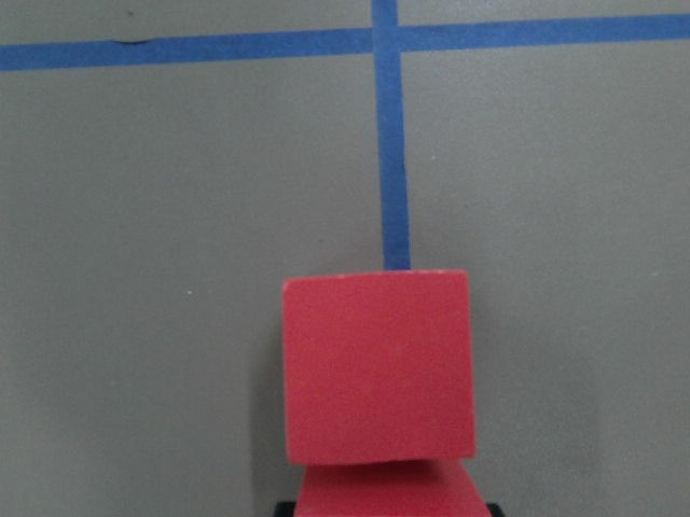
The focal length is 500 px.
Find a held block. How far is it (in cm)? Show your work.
Pixel: (387, 492)
Edge pixels: (302, 488), (474, 488)
Span in the image = 474 − 302 = 172 px
Actual span ≈ 4.9 cm
Distance = focal length × actual span ÷ span in the image = 500 × 4.9 ÷ 172 = 14.2 cm
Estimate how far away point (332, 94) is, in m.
0.19
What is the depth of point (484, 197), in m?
0.18
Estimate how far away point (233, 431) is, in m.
0.18
